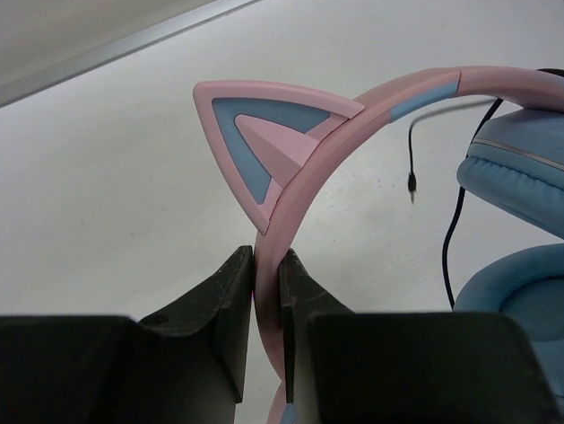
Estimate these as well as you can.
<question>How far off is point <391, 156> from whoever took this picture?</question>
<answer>Depth: 43.9 cm.</answer>
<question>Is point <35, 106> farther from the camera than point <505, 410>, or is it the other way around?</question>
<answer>Point <35, 106> is the farther one.</answer>
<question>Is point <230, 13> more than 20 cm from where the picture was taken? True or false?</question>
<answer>true</answer>
